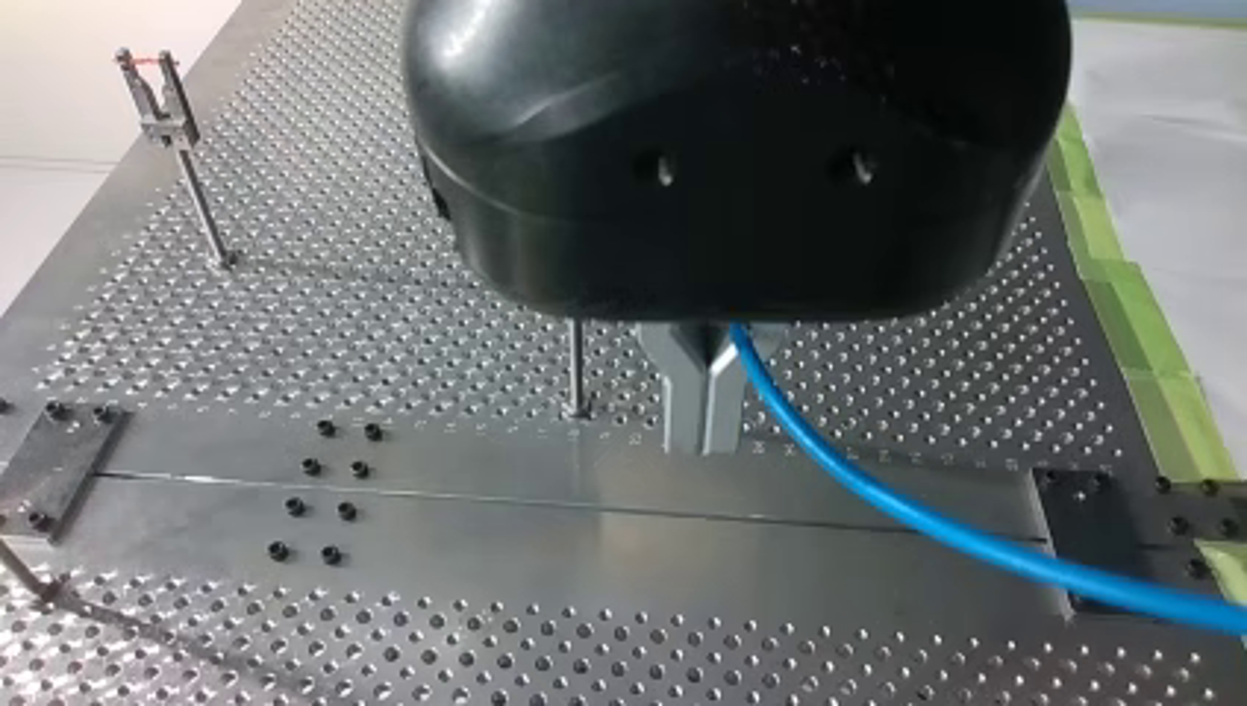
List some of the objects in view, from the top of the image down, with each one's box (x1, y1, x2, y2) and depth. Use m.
- green tape: [1047, 106, 1238, 482]; 0.587 m
- metal post: [176, 150, 232, 268]; 0.673 m
- metal post: [565, 318, 588, 418]; 0.586 m

